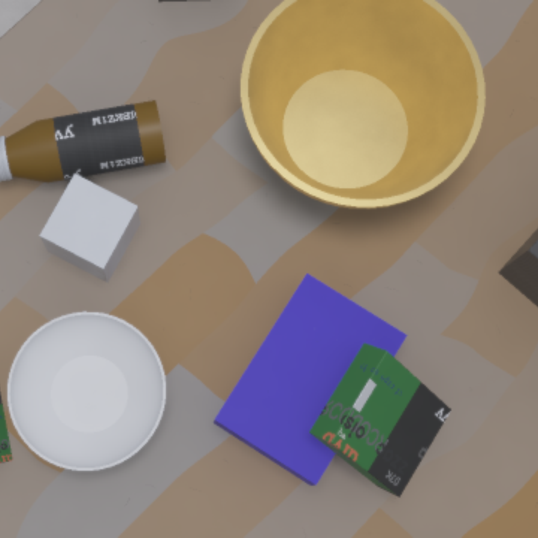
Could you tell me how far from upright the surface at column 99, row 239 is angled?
90 degrees
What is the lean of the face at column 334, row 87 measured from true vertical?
90 degrees
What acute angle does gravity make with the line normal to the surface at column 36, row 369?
38 degrees
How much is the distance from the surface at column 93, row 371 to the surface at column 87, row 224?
100 millimeters
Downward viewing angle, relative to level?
77 degrees
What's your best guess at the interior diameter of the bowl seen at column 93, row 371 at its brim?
99 millimeters
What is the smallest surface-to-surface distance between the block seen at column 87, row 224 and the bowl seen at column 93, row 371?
26 millimeters
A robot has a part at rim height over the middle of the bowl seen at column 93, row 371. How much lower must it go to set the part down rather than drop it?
24 millimeters
